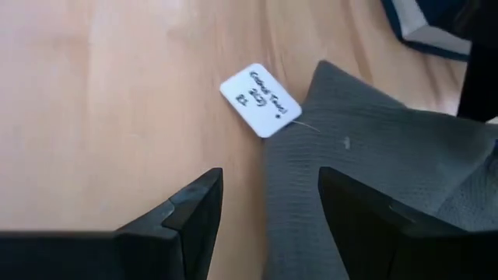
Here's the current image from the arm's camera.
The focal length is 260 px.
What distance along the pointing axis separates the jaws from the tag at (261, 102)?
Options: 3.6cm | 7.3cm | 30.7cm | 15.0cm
7.3cm
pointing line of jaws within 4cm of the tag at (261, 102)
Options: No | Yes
Yes
